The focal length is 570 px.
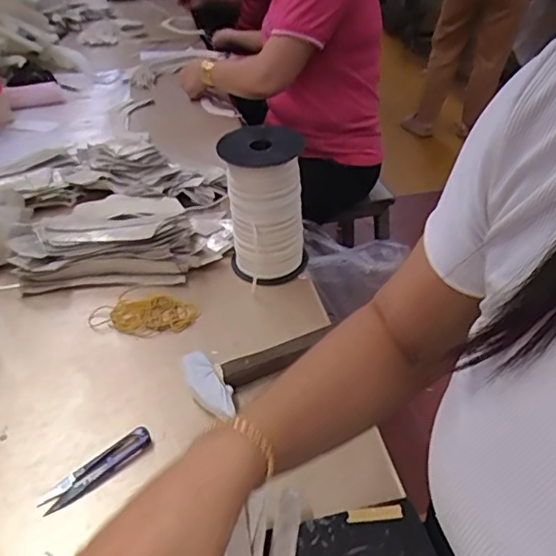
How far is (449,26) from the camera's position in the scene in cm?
254.9

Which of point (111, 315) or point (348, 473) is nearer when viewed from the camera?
point (348, 473)

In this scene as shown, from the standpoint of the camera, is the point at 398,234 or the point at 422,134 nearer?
the point at 398,234

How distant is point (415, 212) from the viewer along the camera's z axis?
1.352 m

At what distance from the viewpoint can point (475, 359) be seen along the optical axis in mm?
281

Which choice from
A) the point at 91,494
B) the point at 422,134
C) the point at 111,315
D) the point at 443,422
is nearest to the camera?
the point at 443,422

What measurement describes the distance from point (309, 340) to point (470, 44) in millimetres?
2454

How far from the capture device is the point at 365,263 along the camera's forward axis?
2.416 ft

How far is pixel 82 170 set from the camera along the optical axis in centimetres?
88.8

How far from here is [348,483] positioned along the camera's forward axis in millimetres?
472

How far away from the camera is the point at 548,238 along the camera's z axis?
24.9 centimetres

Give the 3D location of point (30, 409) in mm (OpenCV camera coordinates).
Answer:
(-238, 126, 545)

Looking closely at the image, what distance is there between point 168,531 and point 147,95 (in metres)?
1.157

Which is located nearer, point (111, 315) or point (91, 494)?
point (91, 494)

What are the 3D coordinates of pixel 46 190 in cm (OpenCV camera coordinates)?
(-34.7, -13.1, 85.2)

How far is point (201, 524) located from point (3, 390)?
36.5 centimetres

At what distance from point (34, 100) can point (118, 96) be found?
17.8cm

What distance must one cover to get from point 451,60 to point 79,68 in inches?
72.13

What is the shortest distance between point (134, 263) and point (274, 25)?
624mm

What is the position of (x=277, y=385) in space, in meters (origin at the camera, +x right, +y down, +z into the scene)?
(0.000, 0.070, 0.368)

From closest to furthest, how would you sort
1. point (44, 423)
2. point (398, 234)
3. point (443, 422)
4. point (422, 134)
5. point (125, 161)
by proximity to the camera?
point (443, 422), point (44, 423), point (125, 161), point (398, 234), point (422, 134)

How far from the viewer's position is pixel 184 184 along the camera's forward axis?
842 mm

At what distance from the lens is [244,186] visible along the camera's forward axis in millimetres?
632
